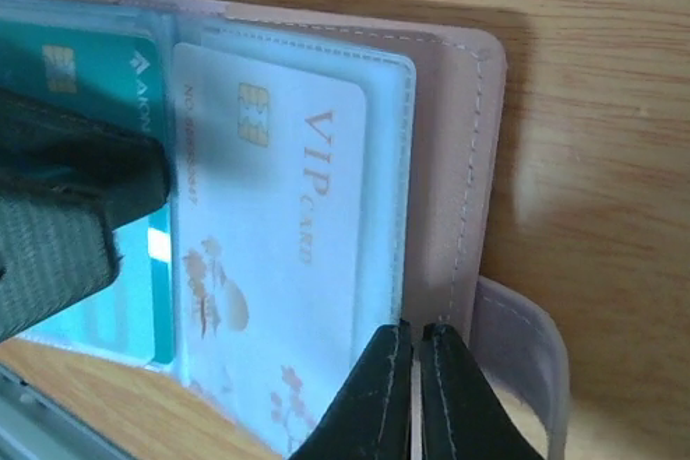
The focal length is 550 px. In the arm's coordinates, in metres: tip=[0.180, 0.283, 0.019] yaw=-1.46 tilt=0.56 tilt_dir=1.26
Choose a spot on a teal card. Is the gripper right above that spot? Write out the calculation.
Teal card: pixel (98, 73)
Going straight down, the gripper lands at: (420, 349)
Error right in the picture ≈ -0.079 m
Error up in the picture ≈ 0.046 m
Picture right, in the arm's axes = (cos(yaw), sin(yaw)) = (cos(-1.46), sin(-1.46)) = (0.111, -0.994)
Picture up, in the arm's axes = (-sin(yaw), cos(yaw)) = (0.994, 0.111)
Move = error right × picture right + error up × picture up = -0.079 × (0.111, -0.994) + 0.046 × (0.994, 0.111) = (0.037, 0.084) m
Target = tip + move = (0.180, 0.283) + (0.037, 0.084) = (0.217, 0.367) m
Distance to move = √(0.037² + 0.084²) = 0.092 m
Lined up (within 0.02 m)? 0.092 ≥ 0.02, so no
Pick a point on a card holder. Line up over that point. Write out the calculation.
Card holder: pixel (458, 65)
Going straight down, the gripper lands at: (420, 349)
Error right in the picture ≈ 0.005 m
Error up in the picture ≈ 0.050 m
Picture right, in the arm's axes = (cos(yaw), sin(yaw)) = (cos(-1.46), sin(-1.46)) = (0.111, -0.994)
Picture up, in the arm's axes = (-sin(yaw), cos(yaw)) = (0.994, 0.111)
Move = error right × picture right + error up × picture up = 0.005 × (0.111, -0.994) + 0.050 × (0.994, 0.111) = (0.050, 0.001) m
Target = tip + move = (0.180, 0.283) + (0.050, 0.001) = (0.230, 0.284) m
Distance to move = √(0.050² + 0.001²) = 0.050 m
Lined up before the move (within 0.02 m)? 0.050 ≥ 0.02, so no
